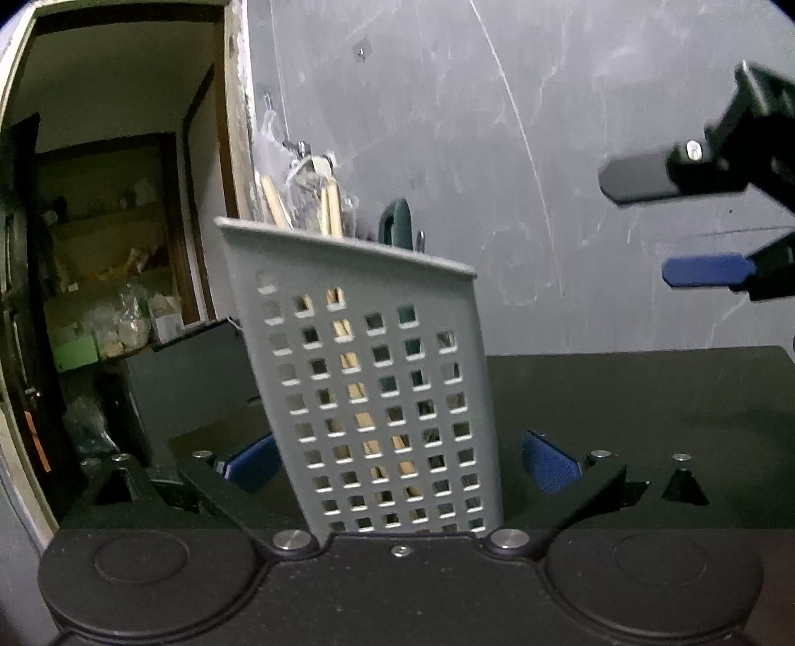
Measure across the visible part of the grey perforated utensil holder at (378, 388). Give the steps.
Actual size ≈ 7.2 cm
Edge pixels: (259, 388), (485, 359)
Size in pixels = √((485 − 259)² + (388 − 359)²) = 228 px
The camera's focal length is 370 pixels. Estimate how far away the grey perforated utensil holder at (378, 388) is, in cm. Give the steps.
Depth = focal length × actual size ÷ size in pixels = 370 × 7.2 ÷ 228 = 11.7 cm
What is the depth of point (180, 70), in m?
1.218
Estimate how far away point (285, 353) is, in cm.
11.1
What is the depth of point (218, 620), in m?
0.036
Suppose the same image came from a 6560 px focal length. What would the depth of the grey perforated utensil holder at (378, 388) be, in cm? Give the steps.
Depth = focal length × actual size ÷ size in pixels = 6560 × 7.2 ÷ 228 = 207.2 cm
